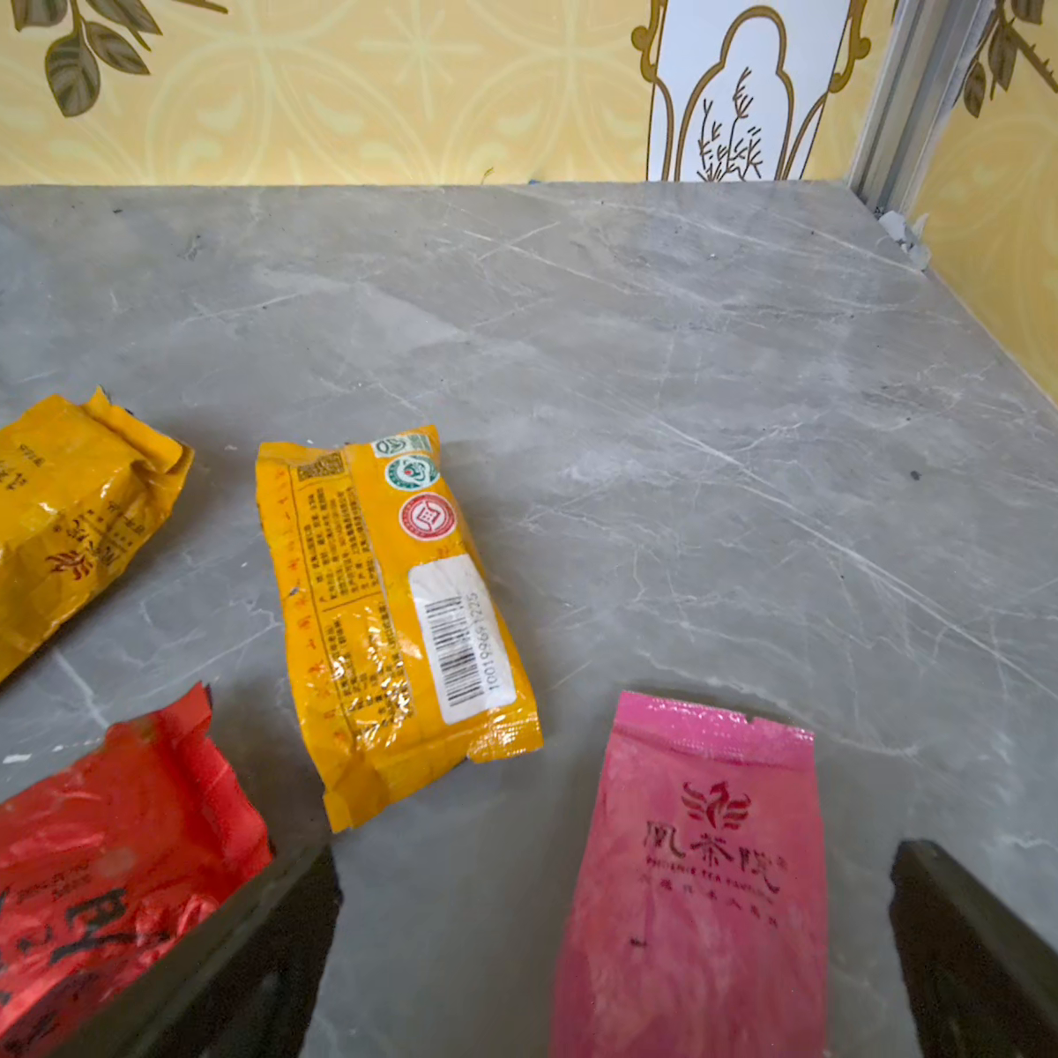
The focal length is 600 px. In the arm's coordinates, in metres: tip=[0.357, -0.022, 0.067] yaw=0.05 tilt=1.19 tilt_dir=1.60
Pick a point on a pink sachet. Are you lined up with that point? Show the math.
Pink sachet: at (693, 869)
Where the gripper would land if it went straight down: (594, 918)
Error right in the image ≈ 0.021 m
Error up in the image ≈ 0.009 m
Image right, in the arm's axes = (cos(yaw), sin(yaw)) = (cos(0.05), sin(0.05)) = (0.999, 0.050)
Image up, in the arm's axes = (-sin(yaw), cos(yaw)) = (-0.050, 0.999)
Move = error right · image right + error up · image up = 0.021 · (0.999, 0.050) + 0.009 · (-0.050, 0.999) = (0.021, 0.010) m
New position = tip + move = (0.357, -0.022) + (0.021, 0.010) = (0.378, -0.012) m
Distance to move = √(0.021² + 0.010²) = 0.023 m
Lined up (within 0.02 m)? 0.023 ≥ 0.02, so no
